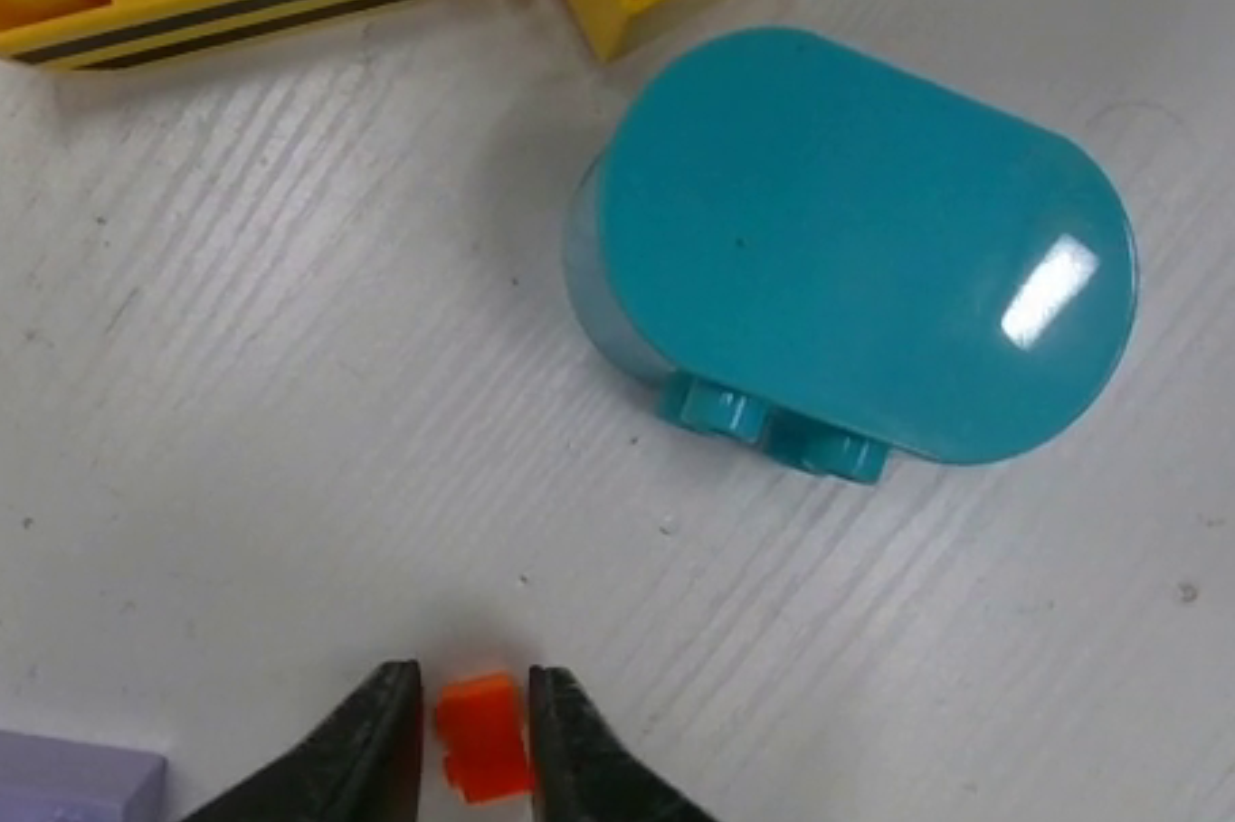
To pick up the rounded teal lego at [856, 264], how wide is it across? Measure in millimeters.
62 mm
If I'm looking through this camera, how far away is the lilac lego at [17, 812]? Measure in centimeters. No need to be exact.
13 cm
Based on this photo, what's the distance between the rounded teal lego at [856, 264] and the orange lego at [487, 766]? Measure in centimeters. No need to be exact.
8 cm
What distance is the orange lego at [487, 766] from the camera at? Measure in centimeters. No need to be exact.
14 cm
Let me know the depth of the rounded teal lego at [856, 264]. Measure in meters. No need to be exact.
0.11 m
